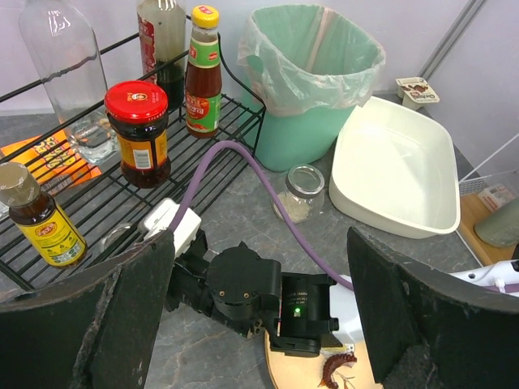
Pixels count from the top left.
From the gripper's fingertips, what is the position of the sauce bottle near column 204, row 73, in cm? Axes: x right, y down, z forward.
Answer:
(-7.8, -18.3, 27.6)
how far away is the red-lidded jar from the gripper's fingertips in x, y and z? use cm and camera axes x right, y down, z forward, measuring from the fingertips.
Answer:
(-13.8, -11.8, 19.5)
